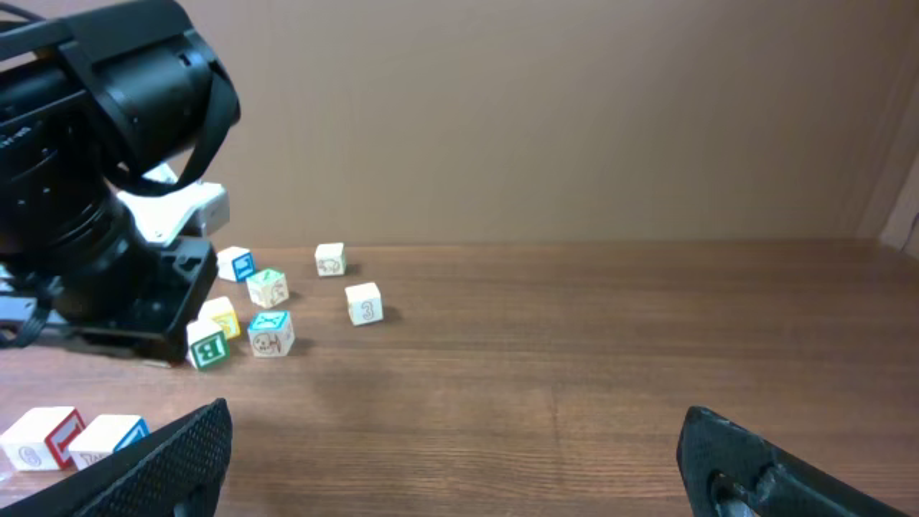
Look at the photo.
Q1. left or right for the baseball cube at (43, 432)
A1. left

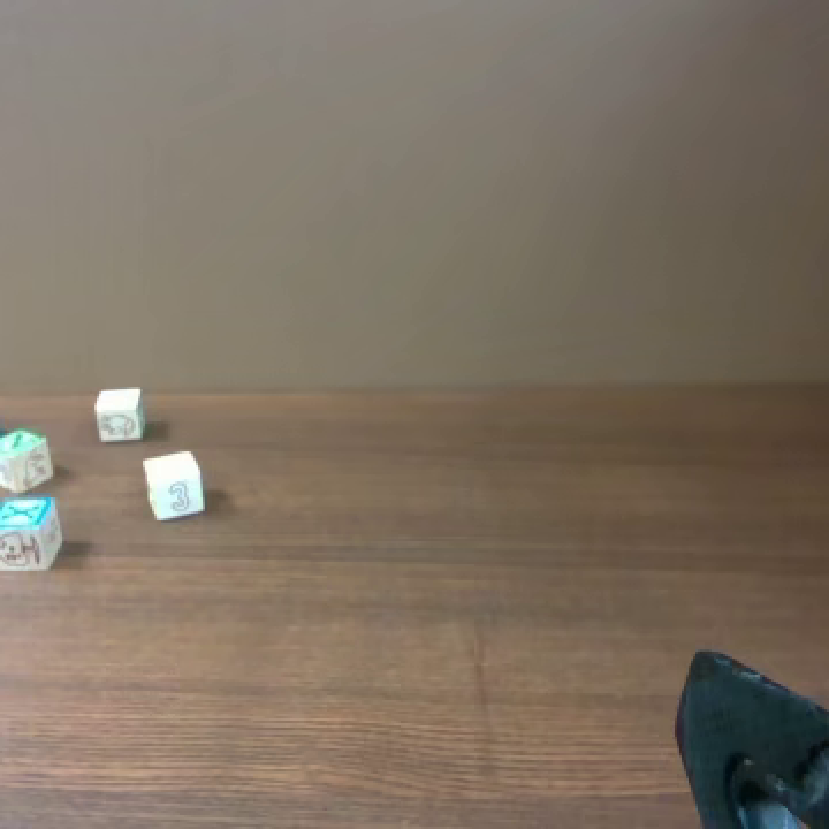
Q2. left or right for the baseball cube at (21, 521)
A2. left

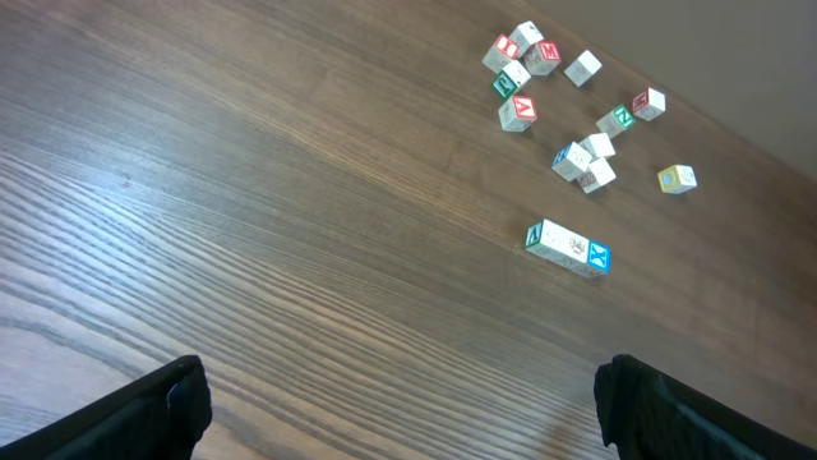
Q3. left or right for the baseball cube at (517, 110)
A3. right

